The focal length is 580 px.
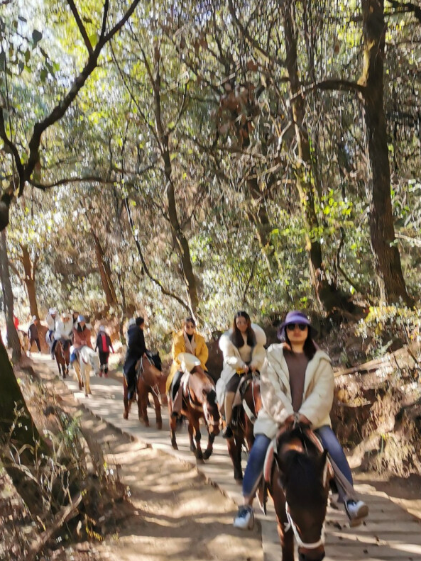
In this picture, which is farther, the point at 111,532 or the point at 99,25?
the point at 99,25

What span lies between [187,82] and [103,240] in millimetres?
10270

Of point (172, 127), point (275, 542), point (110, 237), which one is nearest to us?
point (275, 542)

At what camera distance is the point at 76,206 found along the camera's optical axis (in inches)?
785

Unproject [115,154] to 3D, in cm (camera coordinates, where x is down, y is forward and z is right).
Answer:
(-376, 1748, -285)

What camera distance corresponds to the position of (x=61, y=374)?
701 inches

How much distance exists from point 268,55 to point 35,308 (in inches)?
791

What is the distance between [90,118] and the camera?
16.1 metres

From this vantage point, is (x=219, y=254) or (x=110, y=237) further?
(x=110, y=237)

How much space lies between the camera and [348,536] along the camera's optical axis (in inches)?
214

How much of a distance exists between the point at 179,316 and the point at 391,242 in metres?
9.76

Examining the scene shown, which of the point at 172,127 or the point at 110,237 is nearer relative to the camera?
the point at 172,127

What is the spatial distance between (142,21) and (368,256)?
7.76 m

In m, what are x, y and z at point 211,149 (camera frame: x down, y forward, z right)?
(-2.77, 12.46, 0.02)

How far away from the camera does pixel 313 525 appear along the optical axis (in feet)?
12.7

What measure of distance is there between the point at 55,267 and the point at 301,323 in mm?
27107

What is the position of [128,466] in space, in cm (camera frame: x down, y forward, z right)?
(287, 872, -127)

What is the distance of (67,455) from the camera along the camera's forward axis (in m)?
7.42

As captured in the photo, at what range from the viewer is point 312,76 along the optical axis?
11.4m

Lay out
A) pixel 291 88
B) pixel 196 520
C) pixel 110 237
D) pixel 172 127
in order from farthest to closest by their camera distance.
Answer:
pixel 110 237, pixel 172 127, pixel 291 88, pixel 196 520

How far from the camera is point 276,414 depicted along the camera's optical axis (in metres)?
4.49

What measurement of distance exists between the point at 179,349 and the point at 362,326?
340 centimetres

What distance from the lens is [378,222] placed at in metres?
9.28
